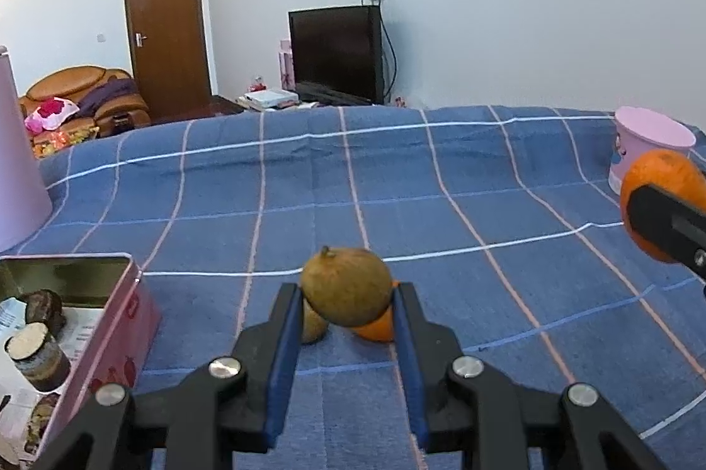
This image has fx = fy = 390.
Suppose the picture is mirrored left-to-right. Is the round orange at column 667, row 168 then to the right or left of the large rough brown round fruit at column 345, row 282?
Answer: Left
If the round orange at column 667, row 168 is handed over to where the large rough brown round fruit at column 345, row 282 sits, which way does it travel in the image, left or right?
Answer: Left
